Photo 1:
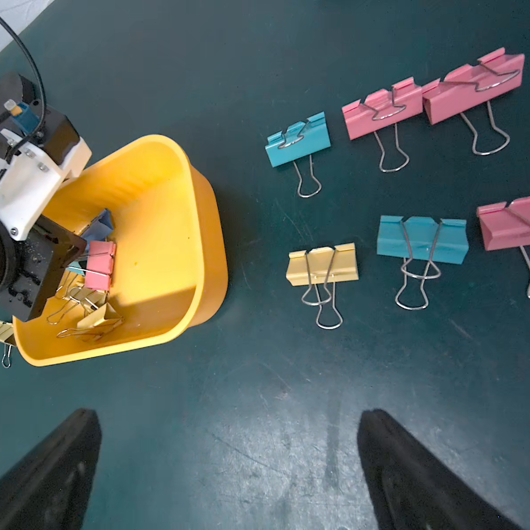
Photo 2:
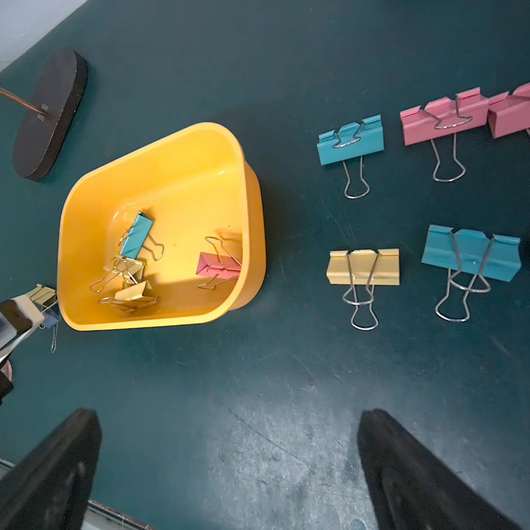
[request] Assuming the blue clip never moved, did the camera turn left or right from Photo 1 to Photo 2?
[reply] Left.
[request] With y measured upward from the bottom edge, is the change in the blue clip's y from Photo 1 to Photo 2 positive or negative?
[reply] Negative.
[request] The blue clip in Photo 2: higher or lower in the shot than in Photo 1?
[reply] Lower.
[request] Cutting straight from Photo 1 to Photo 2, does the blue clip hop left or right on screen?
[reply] Right.
